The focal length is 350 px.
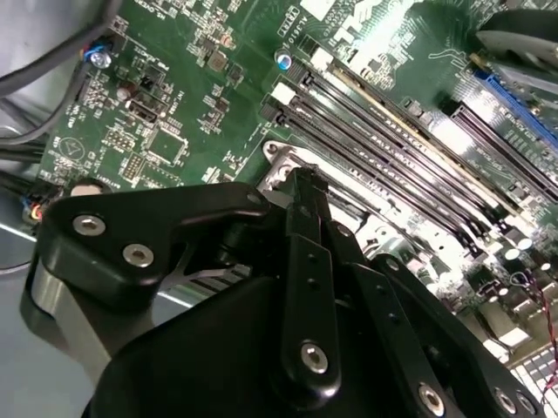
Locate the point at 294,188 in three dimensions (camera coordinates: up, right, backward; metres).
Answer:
(0.007, 0.007, -0.141)

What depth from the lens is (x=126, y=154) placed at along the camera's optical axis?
0.584ft

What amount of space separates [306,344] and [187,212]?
47 millimetres

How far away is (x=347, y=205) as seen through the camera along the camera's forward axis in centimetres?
19.5

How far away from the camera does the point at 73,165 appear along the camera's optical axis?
7.11 inches

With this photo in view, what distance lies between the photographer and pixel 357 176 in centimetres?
18.6

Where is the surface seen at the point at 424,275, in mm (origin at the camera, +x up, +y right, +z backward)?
(-46, 97, -228)

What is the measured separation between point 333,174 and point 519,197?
0.11m

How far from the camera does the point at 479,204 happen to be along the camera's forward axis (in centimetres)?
19.4

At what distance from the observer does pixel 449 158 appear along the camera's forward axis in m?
0.18

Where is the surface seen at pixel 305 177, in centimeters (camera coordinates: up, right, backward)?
(1.3, 1.2, -15.0)

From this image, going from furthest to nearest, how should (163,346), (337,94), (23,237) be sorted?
(23,237)
(337,94)
(163,346)

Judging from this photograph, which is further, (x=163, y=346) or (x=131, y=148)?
(x=131, y=148)

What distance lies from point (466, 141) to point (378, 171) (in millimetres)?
47

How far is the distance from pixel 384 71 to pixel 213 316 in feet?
0.45

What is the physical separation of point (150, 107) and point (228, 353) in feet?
0.40

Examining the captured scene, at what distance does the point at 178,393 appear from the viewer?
5.6 centimetres

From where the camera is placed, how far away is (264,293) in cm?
8.5

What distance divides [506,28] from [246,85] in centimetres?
10.3

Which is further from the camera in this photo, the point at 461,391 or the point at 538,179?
the point at 538,179

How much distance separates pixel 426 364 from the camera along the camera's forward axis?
74 millimetres

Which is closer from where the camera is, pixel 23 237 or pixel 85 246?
pixel 85 246

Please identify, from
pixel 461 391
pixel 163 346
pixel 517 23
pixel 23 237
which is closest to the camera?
pixel 163 346
